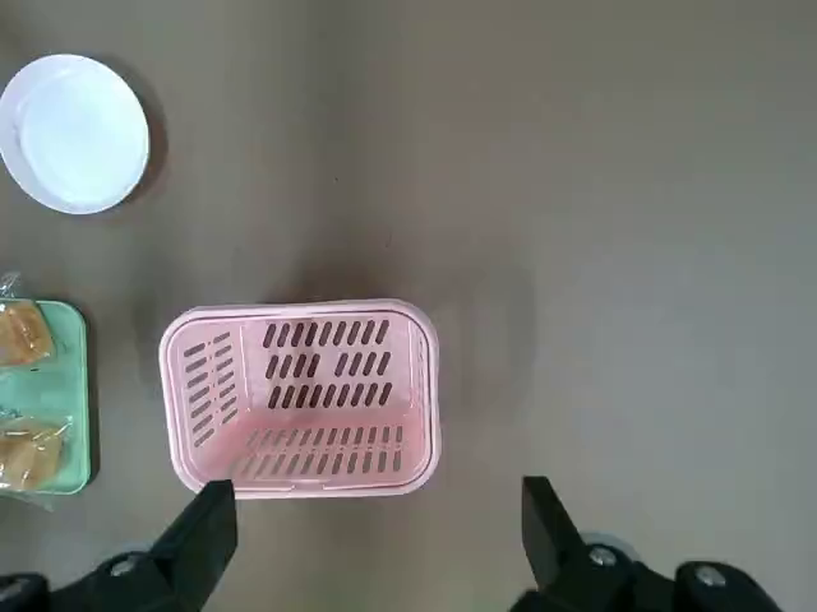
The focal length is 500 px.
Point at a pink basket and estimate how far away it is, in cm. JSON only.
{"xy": [304, 400], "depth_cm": 64.5}
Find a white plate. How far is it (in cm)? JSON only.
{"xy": [74, 140], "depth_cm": 60.2}
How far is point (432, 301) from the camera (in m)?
0.622
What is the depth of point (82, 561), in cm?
69.3
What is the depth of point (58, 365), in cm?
64.8
